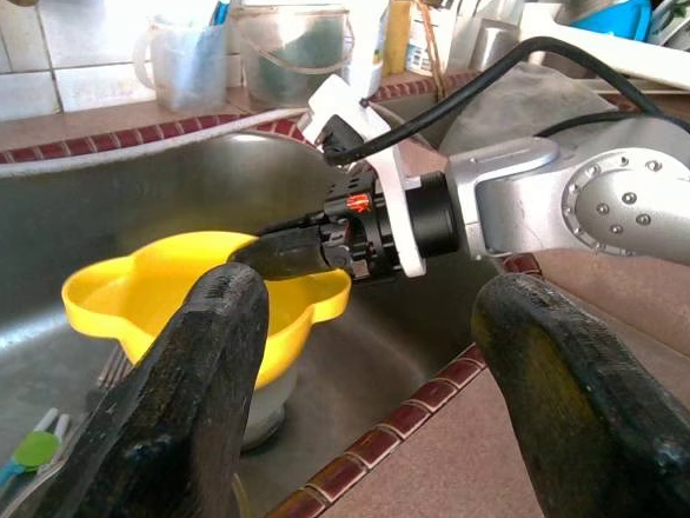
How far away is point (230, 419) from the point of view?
7.5 centimetres

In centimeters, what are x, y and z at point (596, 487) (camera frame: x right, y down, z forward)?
(3.4, 3.1, 6.5)

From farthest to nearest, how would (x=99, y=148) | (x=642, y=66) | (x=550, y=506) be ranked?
(x=642, y=66)
(x=99, y=148)
(x=550, y=506)

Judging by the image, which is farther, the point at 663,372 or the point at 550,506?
the point at 663,372

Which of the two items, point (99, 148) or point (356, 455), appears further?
point (99, 148)

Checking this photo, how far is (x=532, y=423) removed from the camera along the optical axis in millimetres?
81

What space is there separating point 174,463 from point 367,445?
5.53 inches

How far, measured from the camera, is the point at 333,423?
374mm

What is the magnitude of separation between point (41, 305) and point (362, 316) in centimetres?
27.7

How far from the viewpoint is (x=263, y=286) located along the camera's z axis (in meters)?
0.10

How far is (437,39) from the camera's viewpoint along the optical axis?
2.124ft

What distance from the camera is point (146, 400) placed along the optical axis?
6.1 centimetres

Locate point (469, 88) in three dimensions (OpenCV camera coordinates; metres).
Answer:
(0.050, -0.069, 0.191)

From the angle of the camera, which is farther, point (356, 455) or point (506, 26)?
point (506, 26)

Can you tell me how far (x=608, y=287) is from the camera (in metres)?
0.29

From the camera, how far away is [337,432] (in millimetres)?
367

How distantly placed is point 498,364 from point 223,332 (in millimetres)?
55

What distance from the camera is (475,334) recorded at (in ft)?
0.35

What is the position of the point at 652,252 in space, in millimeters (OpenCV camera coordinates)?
(135, -3, 209)

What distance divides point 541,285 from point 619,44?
2.401 ft

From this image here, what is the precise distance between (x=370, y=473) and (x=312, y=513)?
2.5cm

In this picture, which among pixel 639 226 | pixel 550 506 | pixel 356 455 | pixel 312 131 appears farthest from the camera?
pixel 312 131
